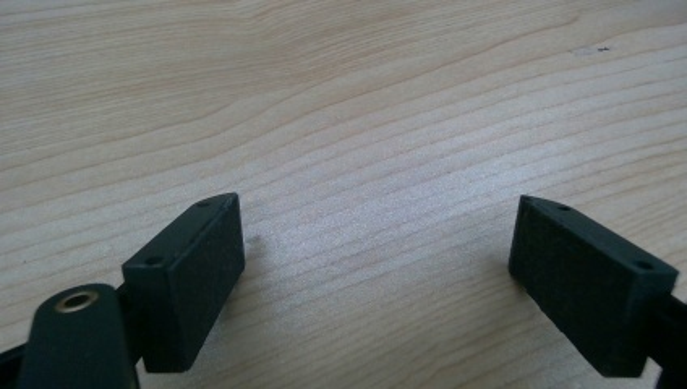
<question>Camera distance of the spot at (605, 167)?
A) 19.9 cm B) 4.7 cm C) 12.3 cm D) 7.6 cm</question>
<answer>C</answer>
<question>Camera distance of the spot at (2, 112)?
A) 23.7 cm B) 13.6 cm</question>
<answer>B</answer>
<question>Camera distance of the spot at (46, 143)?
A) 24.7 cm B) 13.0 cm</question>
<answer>B</answer>
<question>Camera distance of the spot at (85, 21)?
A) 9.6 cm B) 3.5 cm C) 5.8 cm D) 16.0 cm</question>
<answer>D</answer>
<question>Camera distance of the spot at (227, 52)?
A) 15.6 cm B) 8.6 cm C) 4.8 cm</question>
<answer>A</answer>
